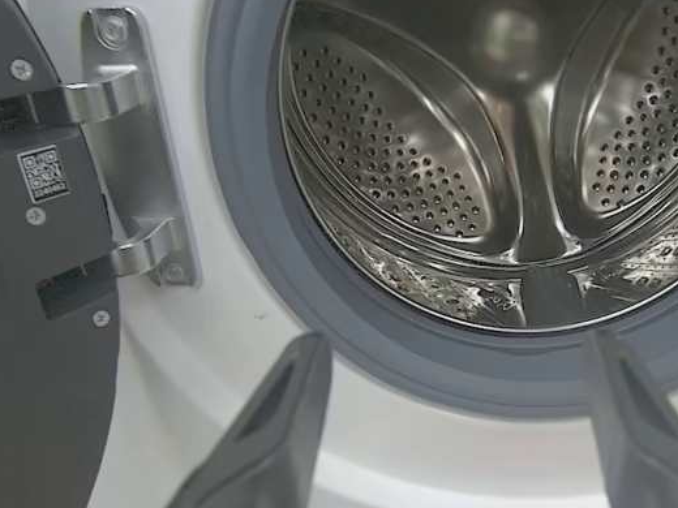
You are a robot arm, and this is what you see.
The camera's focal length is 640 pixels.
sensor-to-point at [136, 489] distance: 44.3 cm
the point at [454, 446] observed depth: 40.7 cm
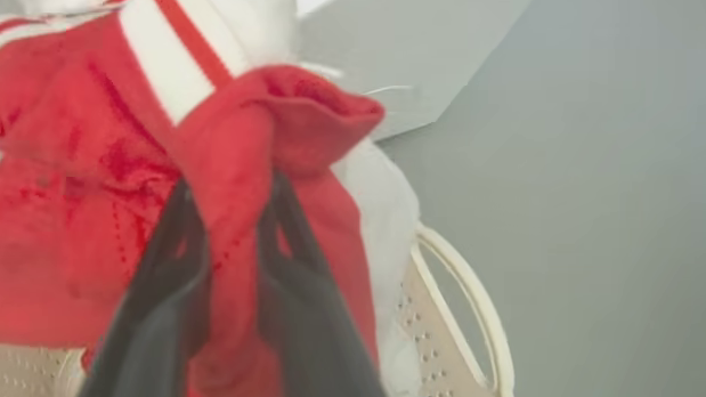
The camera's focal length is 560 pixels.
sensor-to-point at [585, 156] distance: 65.4 cm
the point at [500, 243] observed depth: 58.4 cm
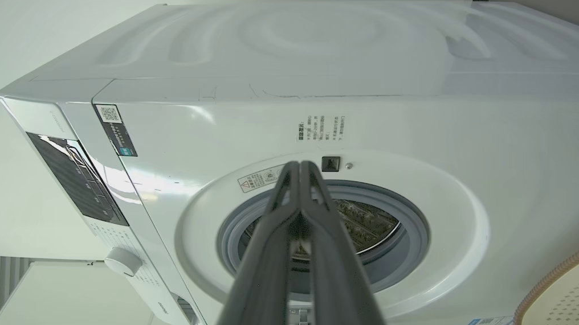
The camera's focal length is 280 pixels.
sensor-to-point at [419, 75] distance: 29.9 cm
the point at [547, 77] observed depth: 28.7 cm
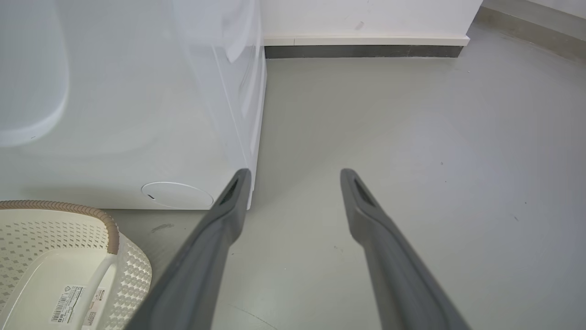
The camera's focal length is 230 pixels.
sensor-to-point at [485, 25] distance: 92.3 cm
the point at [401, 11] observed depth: 66.9 cm
